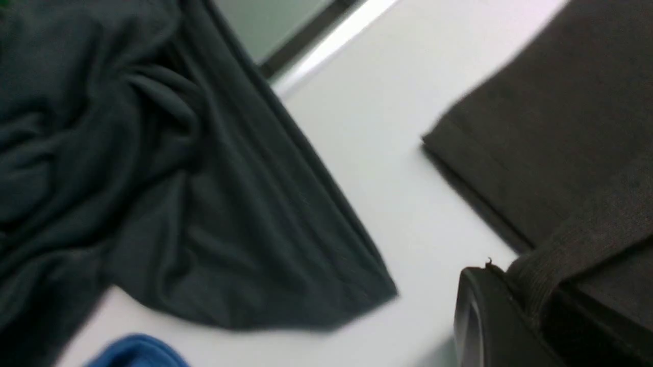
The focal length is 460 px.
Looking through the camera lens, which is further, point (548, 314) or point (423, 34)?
point (423, 34)

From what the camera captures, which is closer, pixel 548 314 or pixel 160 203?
pixel 548 314

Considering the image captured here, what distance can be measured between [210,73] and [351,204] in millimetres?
90

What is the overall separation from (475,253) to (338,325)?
0.063 m

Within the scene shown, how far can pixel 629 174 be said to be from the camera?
17.0cm

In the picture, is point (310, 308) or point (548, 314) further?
point (310, 308)

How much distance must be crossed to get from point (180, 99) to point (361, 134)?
7.8cm

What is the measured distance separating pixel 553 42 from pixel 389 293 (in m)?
0.121

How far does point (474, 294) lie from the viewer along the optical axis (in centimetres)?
10.3

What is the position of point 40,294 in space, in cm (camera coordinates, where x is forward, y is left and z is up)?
(19.5, 12.1, -4.4)

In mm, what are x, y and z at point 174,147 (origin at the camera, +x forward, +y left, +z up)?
(200, 67, 18)

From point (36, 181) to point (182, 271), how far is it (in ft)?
0.222

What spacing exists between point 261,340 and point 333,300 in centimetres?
3.7

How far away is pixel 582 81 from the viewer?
180 millimetres

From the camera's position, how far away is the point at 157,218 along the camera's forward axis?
0.202 m

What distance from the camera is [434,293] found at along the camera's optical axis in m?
0.183

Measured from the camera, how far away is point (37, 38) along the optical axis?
0.181 metres

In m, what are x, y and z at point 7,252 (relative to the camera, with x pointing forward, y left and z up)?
(0.190, 0.132, -0.026)

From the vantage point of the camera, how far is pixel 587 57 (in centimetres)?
18.1

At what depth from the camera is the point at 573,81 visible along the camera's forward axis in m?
0.181

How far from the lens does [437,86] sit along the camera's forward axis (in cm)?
19.8
